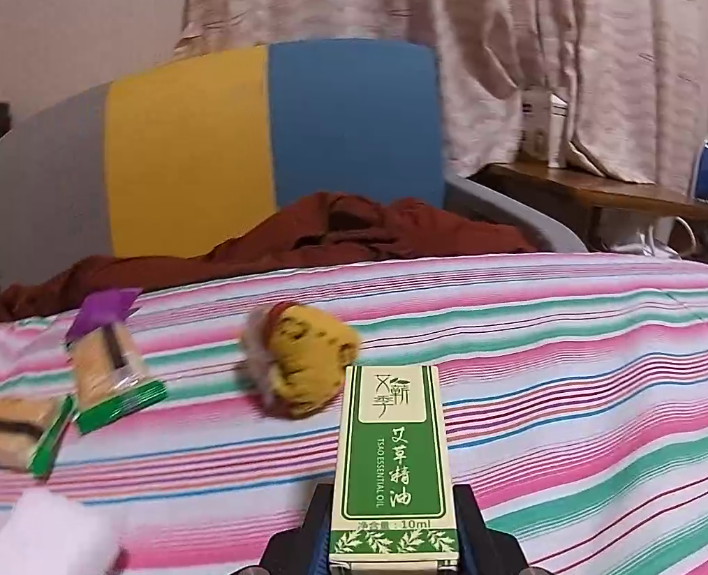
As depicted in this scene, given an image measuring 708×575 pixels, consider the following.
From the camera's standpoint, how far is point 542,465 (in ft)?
0.567

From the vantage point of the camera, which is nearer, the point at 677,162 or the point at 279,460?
the point at 279,460

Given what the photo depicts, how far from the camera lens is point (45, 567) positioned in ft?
0.301

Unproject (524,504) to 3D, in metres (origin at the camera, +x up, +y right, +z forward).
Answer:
(-0.089, 0.071, 0.152)

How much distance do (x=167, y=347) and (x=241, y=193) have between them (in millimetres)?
646

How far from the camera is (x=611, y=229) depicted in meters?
0.901

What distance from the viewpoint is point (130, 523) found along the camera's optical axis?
151 millimetres

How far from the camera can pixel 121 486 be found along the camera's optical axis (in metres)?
0.172

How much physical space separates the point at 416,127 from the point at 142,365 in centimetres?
84.3

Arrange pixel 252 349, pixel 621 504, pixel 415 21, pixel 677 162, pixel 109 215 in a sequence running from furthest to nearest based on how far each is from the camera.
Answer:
pixel 677 162, pixel 415 21, pixel 109 215, pixel 252 349, pixel 621 504

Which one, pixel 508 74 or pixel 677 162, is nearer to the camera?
pixel 508 74

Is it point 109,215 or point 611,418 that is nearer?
point 611,418

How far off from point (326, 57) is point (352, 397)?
944 mm

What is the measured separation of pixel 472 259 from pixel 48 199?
3.130 ft

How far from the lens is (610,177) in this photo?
100.1cm

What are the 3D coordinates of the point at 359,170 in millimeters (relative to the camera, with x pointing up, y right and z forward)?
(257, 8, 917)

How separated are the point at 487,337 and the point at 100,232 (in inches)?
35.02

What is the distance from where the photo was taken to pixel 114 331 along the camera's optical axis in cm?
28.3

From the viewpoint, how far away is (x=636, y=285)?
0.372 meters

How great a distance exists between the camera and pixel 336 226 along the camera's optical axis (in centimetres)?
59.2

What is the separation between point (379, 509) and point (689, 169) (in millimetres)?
1703

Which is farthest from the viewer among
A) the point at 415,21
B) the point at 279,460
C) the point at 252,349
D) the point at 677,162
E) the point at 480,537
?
the point at 677,162

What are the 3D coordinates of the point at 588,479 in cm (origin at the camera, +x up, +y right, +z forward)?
(-8.4, 10.8, 16.1)
